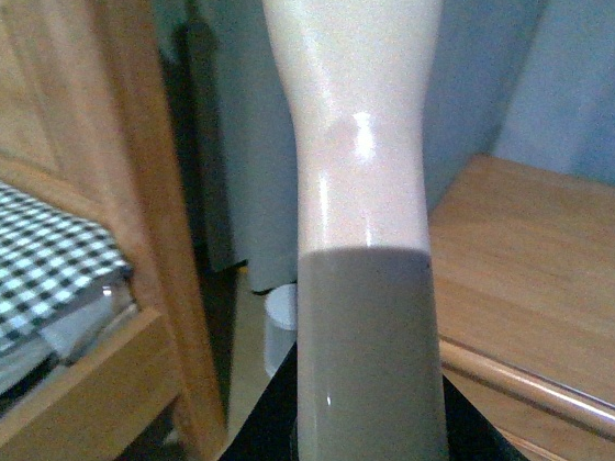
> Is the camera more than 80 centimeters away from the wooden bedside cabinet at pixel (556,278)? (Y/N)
N
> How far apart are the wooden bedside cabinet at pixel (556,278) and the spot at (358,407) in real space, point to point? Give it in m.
approximately 0.49 meters
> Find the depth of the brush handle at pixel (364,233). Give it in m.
approximately 0.07 meters
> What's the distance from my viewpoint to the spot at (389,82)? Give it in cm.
approximately 8 centimeters
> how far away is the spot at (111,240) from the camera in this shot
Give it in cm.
approximately 42 centimeters
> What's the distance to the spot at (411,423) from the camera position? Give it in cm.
approximately 6 centimeters
